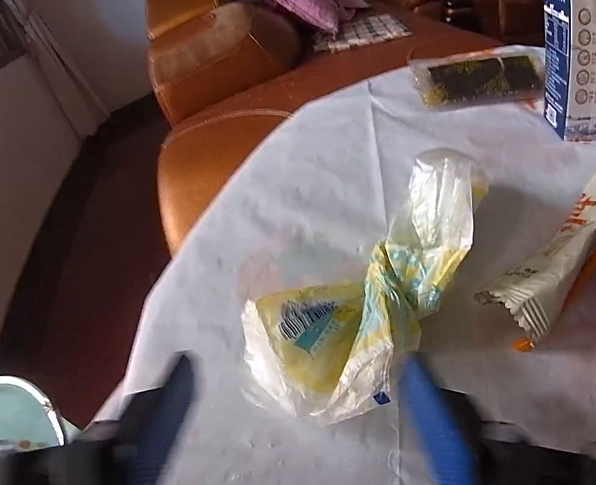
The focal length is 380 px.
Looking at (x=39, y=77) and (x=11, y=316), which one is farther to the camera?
(x=39, y=77)

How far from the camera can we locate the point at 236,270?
196 mm

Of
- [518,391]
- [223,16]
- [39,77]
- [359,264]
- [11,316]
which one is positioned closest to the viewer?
[518,391]

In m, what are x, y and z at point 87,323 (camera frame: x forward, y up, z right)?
(1.147, -0.272, -0.730)

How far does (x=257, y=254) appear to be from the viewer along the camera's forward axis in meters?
0.201

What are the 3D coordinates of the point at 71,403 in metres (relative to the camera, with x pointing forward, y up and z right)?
(0.921, -0.476, -0.688)

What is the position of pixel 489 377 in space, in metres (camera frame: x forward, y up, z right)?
(0.129, -0.052, 0.076)

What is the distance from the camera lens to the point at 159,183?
2.652 ft

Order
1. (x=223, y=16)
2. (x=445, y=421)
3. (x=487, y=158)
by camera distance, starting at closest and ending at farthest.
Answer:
1. (x=445, y=421)
2. (x=487, y=158)
3. (x=223, y=16)

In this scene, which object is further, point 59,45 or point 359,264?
point 59,45

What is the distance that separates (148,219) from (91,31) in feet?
5.037

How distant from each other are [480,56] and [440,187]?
194 mm

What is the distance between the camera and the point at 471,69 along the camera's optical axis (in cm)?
25.3

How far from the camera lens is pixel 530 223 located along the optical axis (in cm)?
17.2

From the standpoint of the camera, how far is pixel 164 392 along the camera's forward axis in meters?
0.088

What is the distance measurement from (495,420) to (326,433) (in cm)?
6.5

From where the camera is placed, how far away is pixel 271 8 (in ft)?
3.768

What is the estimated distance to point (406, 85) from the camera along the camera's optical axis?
28.7 cm

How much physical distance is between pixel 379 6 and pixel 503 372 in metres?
1.770

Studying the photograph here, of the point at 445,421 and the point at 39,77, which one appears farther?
the point at 39,77

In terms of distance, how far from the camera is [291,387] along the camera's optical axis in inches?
4.89

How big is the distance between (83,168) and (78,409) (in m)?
1.552

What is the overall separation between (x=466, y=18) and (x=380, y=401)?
6.226 ft
